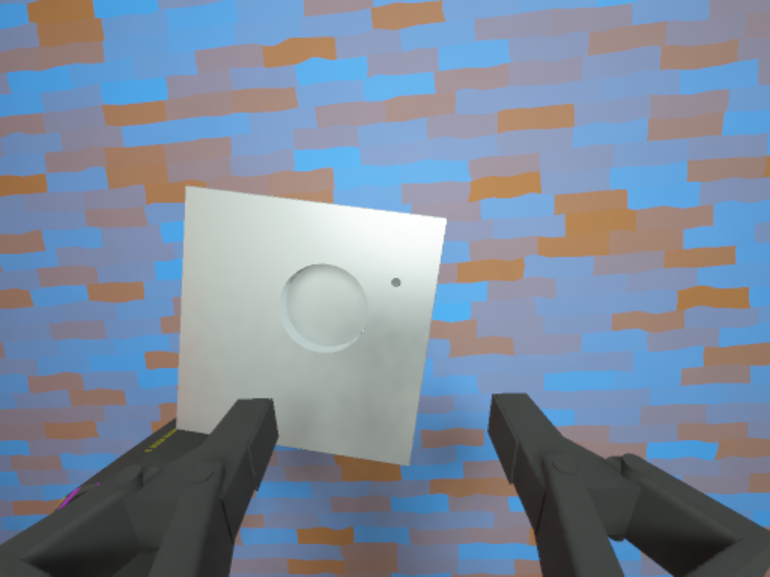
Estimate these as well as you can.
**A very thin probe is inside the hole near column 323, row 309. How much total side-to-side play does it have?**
Roughly 4.4 centimeters

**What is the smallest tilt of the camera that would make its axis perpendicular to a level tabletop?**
Roughly 9 degrees

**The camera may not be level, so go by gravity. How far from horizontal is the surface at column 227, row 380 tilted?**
Roughly 0 degrees

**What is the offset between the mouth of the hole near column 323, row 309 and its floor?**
Roughly 1.0 centimeters

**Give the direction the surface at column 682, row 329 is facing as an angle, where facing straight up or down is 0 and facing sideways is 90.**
Roughly 0 degrees

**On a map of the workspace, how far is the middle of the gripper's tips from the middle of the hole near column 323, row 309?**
Roughly 3.8 centimeters

